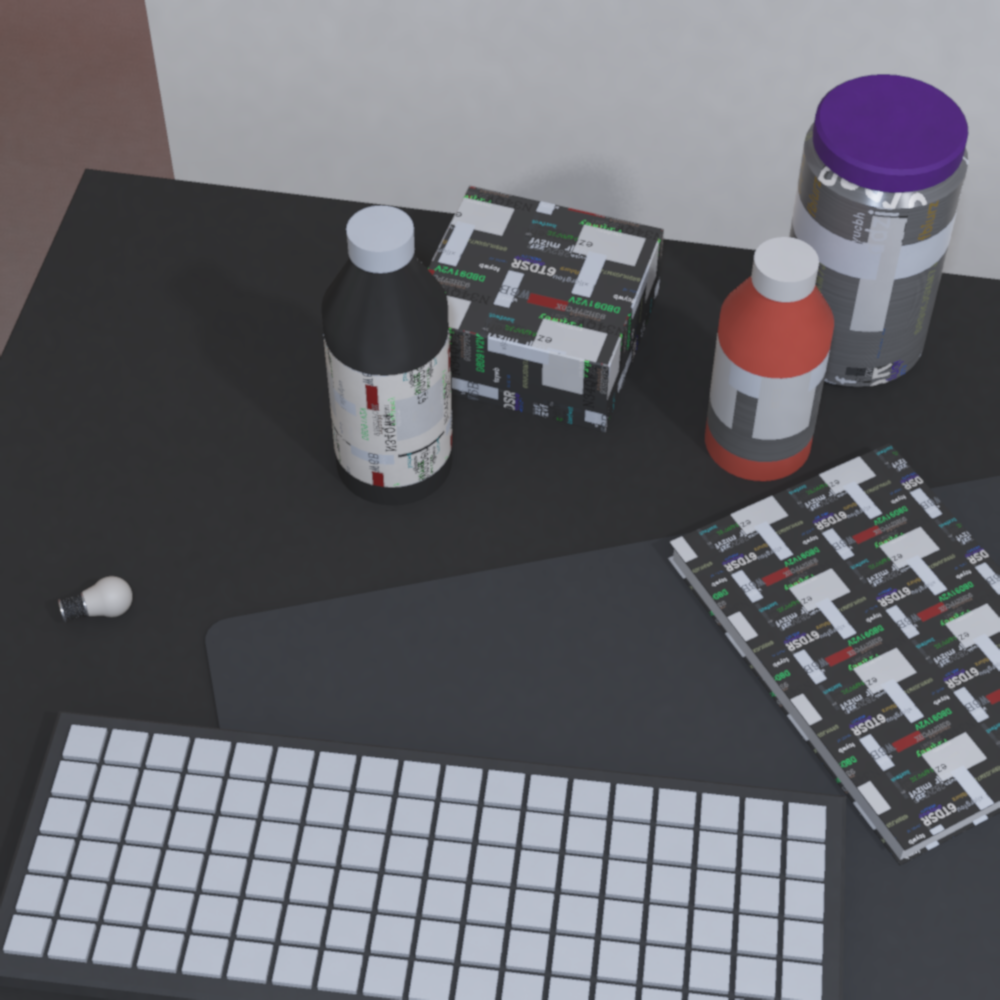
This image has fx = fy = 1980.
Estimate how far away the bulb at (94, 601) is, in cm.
93.5
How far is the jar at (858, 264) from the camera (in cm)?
102.5
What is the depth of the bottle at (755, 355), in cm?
95.4
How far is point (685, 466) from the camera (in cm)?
101.5
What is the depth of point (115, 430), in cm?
103.0
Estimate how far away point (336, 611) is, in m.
0.955
